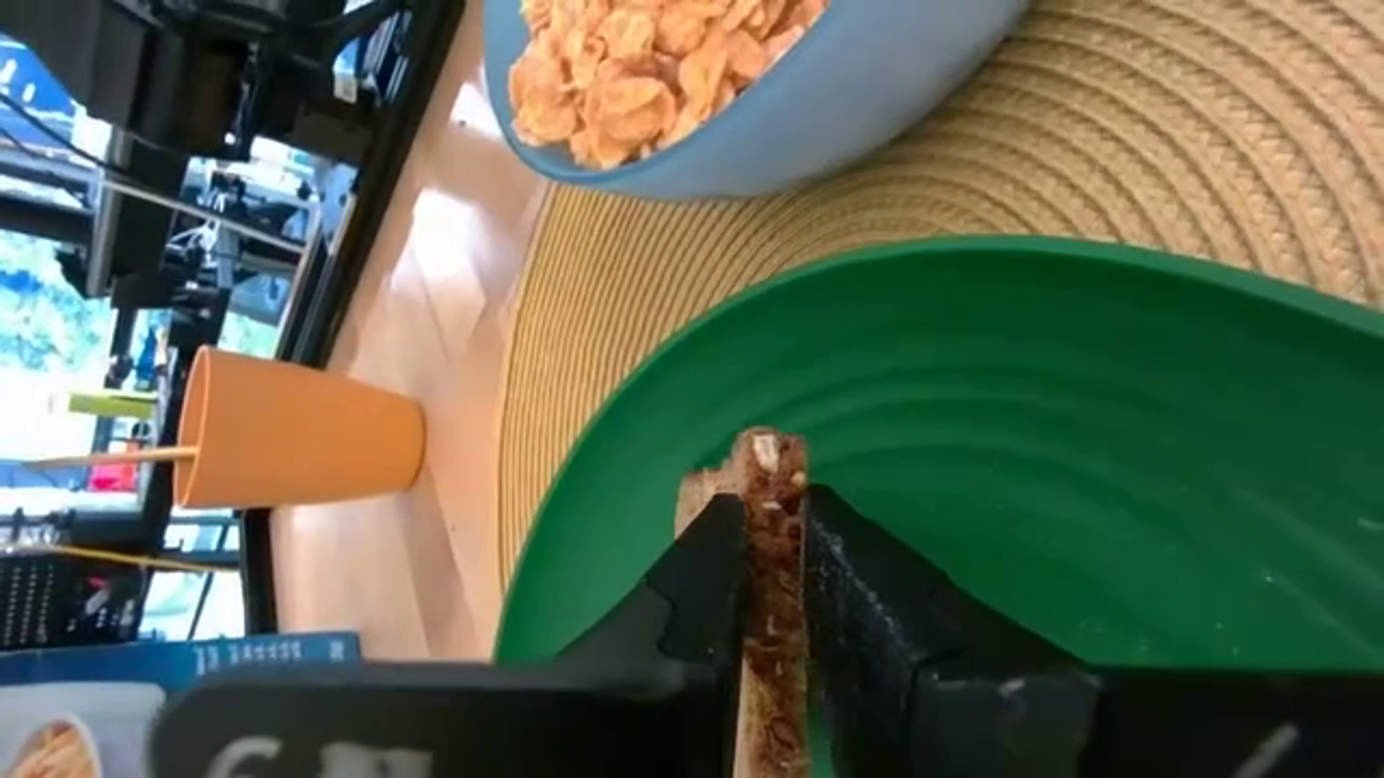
Query: Along whichever side is longest, how long is the orange cup located at (x=303, y=433)?
Result: Roughly 0.122 m
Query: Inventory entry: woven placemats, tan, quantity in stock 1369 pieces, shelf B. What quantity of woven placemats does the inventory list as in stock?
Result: 1369 pieces
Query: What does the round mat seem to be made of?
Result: Woven straw or a similar fibre.
Query: Would you mind estimating how wide the orange cup located at (x=303, y=433) is?
Result: Roughly 0.067 m
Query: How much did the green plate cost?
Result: Can't tell from the photo.
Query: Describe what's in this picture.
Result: A black gripper holds a thin brown piece, perhaps bread, over a green plate on a round woven mat, with a blue bowl of flakes and an orange cup nearby and equipment in the background.
